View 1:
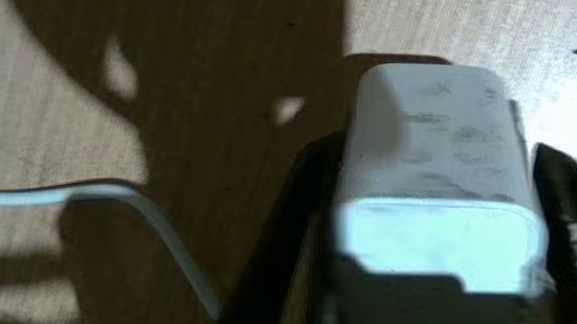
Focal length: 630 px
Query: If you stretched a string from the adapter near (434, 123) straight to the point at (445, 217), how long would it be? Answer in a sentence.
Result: Going straight from the adapter near (434, 123) to the point at (445, 217) covers 2.0 centimetres.
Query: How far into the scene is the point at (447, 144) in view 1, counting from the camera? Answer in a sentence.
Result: The point at (447, 144) in view 1 sits 9.3 centimetres from the camera.
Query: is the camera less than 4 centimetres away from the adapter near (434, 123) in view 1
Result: no
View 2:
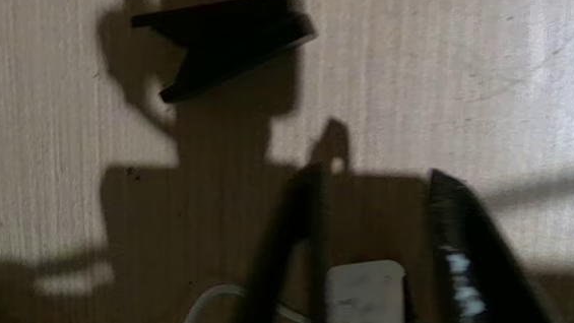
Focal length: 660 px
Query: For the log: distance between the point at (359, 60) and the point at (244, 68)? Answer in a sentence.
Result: The Euclidean distance from the point at (359, 60) to the point at (244, 68) measures 4.1 centimetres.
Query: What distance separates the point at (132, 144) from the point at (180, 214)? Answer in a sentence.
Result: The point at (132, 144) and the point at (180, 214) are 3.3 centimetres apart.
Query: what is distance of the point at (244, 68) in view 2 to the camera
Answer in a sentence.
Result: The camera is separated from the point at (244, 68) in view 2 by 22.7 centimetres.
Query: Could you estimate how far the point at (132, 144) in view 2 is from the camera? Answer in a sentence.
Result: The camera sees the point at (132, 144) in view 2 at a depth of 26.5 centimetres.
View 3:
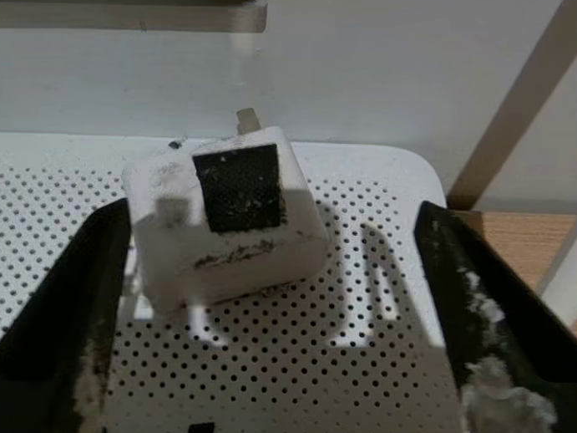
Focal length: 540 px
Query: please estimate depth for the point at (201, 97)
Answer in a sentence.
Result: The estimated depth of the point at (201, 97) from the camera is 20.5 centimetres.
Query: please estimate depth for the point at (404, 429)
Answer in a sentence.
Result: The camera sees the point at (404, 429) at a depth of 17.2 centimetres.
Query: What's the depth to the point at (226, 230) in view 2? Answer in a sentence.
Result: The estimated depth of the point at (226, 230) in view 2 from the camera is 25.6 centimetres.
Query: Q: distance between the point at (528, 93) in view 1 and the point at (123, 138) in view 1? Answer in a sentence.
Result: Measured point to point, the point at (528, 93) in view 1 and the point at (123, 138) in view 1 are 9.1 centimetres apart.
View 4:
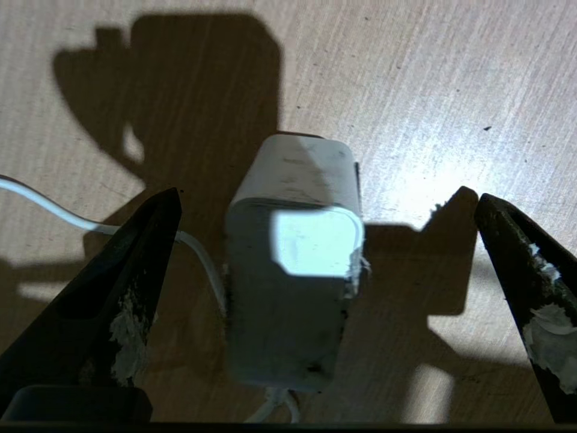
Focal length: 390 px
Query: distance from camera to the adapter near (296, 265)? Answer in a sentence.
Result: From where the picture was taken, the adapter near (296, 265) is about 8.3 centimetres away.
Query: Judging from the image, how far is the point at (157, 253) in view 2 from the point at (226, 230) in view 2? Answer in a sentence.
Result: The distance of the point at (157, 253) in view 2 from the point at (226, 230) in view 2 is about 3.2 centimetres.
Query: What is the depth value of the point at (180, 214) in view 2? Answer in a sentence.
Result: Relative to the camera, the point at (180, 214) in view 2 sits at a depth of 26.1 centimetres.
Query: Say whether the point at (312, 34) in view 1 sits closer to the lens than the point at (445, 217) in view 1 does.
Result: no
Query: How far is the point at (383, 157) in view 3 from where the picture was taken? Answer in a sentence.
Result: Looking through the camera, the point at (383, 157) in view 3 is about 22.5 centimetres away.
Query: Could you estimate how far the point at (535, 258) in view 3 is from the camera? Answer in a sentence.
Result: The point at (535, 258) in view 3 appears at a camera distance of 26.1 centimetres.
